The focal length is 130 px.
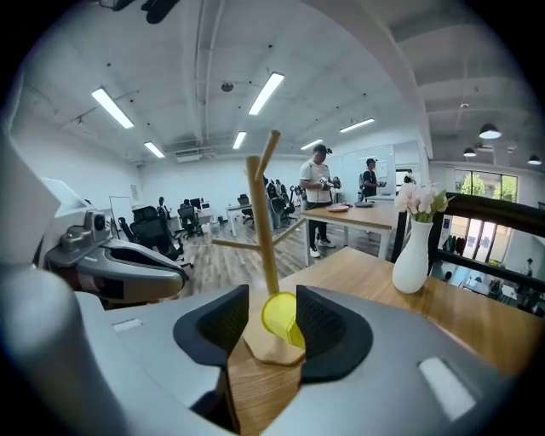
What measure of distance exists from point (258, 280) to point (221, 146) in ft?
15.44

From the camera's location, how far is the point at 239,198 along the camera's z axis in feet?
15.39

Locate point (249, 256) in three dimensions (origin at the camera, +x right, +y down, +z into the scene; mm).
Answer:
(-409, 622, 2217)

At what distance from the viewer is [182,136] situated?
3.27m

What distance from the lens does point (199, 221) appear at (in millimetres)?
4406

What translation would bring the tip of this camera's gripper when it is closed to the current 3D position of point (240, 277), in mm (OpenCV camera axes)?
(-426, 708, 1553)

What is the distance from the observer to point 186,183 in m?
4.37

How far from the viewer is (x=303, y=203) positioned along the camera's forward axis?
194.6 centimetres

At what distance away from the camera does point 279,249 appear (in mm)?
2311

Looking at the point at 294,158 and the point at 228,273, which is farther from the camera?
the point at 294,158

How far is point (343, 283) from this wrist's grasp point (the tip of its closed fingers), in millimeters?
367

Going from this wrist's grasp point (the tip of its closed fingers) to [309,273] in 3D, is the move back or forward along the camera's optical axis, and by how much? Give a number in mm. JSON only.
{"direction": "forward", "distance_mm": 325}

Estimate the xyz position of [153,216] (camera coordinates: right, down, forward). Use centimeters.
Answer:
(-144.4, -6.1, 124.2)

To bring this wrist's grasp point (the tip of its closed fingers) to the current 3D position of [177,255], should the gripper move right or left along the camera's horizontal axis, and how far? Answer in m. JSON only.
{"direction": "left", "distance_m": 1.357}

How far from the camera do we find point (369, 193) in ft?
8.53

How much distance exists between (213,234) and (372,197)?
4399mm

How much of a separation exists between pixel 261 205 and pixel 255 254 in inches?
87.46

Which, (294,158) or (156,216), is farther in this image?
(294,158)

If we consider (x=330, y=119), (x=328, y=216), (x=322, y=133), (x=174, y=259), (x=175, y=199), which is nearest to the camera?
(x=328, y=216)

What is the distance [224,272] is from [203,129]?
4376mm

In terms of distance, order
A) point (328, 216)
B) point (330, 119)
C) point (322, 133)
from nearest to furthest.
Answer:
point (328, 216) → point (330, 119) → point (322, 133)

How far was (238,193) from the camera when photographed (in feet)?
17.07

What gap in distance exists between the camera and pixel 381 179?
11.309ft

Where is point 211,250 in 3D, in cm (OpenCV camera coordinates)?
(-133.7, 64.4, 265.8)

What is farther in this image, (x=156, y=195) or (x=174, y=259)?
(x=156, y=195)

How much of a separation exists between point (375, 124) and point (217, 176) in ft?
20.28

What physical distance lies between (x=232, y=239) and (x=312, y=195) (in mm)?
2330
